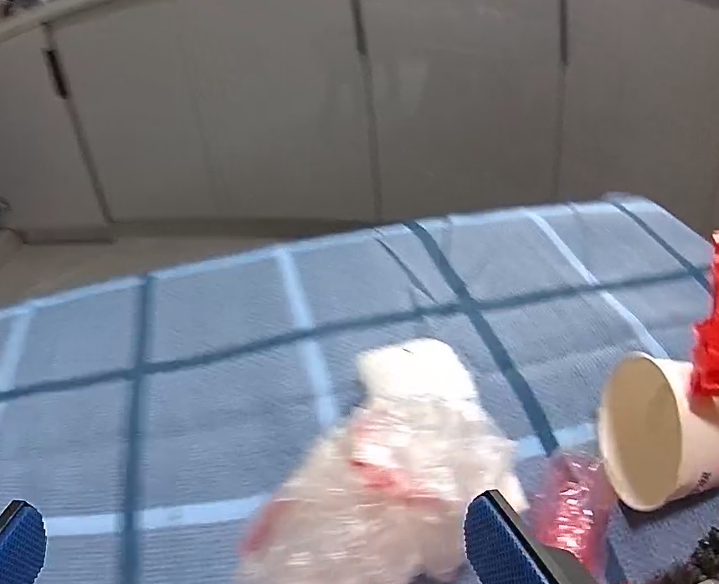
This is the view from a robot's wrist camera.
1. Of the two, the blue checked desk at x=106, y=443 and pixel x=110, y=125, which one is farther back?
Pixel x=110, y=125.
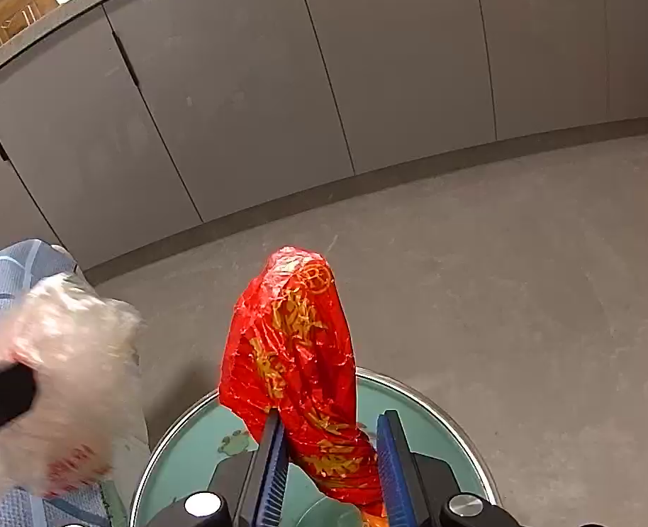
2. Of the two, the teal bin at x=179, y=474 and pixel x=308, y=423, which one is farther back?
The teal bin at x=179, y=474.
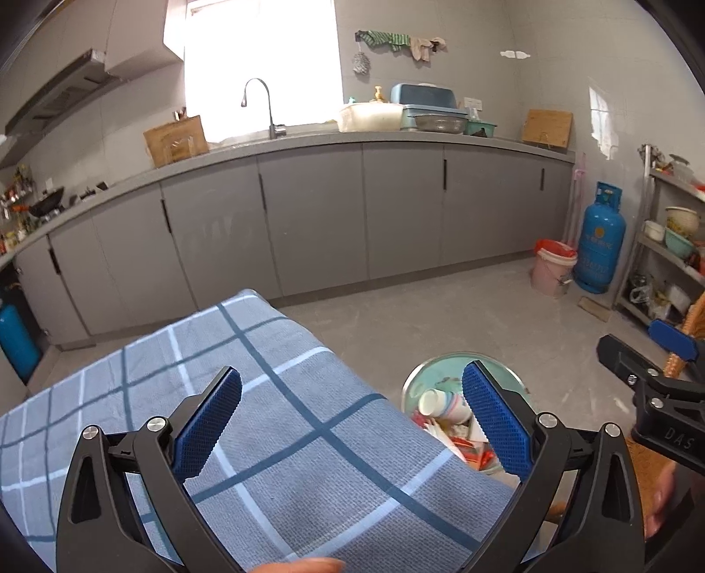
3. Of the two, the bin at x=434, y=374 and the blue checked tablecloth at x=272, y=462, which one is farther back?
The bin.
